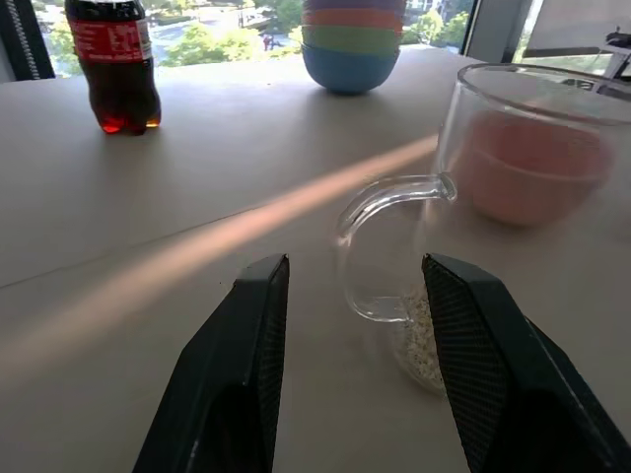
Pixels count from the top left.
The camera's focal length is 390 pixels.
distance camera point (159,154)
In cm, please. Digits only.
34.3

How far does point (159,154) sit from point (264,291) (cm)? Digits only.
30.9

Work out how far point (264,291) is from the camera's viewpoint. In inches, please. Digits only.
3.0

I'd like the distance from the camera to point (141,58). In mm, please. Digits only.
333

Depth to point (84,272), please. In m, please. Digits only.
0.218

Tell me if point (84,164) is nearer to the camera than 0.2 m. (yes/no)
No

